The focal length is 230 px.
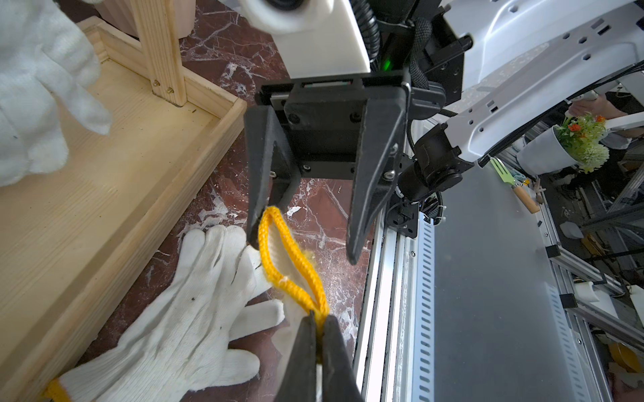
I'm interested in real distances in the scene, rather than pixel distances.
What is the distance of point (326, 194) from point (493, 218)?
1.544ft

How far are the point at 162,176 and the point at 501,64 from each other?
16.16 inches

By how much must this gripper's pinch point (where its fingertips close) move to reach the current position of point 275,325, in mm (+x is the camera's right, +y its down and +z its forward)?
(-58, 101, 194)

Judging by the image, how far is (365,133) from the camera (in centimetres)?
12.1

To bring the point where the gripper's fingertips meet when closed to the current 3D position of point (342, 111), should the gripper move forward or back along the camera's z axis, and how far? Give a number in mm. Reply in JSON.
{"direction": "forward", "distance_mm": 40}

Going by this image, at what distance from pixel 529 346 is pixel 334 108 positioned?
59.3 cm

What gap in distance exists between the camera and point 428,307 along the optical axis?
0.39 m

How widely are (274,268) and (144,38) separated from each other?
14.19 inches

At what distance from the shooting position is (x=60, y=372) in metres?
0.19

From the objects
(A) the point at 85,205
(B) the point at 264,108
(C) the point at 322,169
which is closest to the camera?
(B) the point at 264,108

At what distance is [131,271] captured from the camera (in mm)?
238

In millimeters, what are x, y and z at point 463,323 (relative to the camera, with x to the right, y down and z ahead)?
(255, 207, 403)

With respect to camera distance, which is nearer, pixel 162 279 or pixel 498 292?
pixel 162 279

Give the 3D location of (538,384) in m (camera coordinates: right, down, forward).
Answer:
(0.395, 0.314, 0.408)

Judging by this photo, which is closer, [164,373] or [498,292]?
[164,373]

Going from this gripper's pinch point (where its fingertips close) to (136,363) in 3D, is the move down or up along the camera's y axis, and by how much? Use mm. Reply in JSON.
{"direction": "down", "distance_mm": 90}

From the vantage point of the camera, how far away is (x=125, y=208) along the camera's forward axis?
0.28 meters

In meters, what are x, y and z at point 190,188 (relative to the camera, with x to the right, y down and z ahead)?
(-0.172, -0.014, 0.298)

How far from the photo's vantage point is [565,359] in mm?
462

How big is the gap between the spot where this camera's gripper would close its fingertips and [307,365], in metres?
0.03

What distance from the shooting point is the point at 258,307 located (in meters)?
0.29

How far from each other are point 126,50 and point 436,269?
2.040 ft

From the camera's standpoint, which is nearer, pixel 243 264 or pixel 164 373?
pixel 164 373

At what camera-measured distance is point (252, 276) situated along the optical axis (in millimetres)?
290

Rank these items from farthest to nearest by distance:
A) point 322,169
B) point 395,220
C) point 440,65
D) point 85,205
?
point 395,220, point 85,205, point 440,65, point 322,169

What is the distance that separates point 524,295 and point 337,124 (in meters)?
0.61

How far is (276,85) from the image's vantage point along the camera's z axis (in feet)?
0.50
